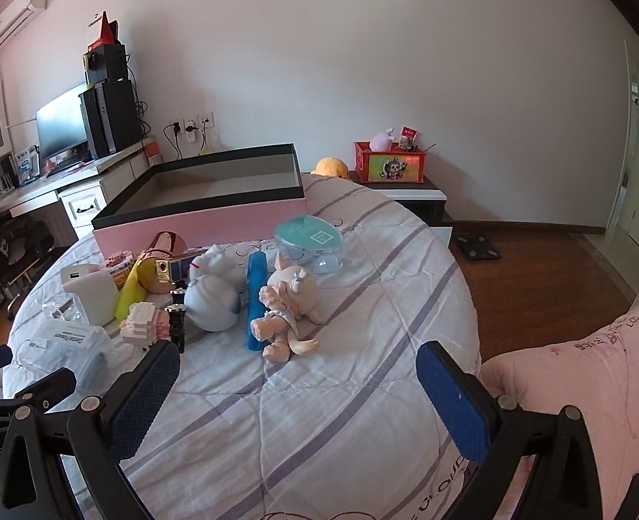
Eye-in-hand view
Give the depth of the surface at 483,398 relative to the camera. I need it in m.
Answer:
Estimated at 0.070 metres.
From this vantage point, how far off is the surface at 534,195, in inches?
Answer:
62.7 inches.
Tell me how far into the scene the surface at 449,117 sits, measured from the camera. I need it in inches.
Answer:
Approximately 52.1 inches.
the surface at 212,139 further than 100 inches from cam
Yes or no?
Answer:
No.
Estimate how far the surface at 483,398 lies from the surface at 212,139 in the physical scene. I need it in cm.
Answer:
I'd say 157.1 centimetres.
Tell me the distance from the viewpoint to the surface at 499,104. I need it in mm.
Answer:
1255 millimetres, roughly.
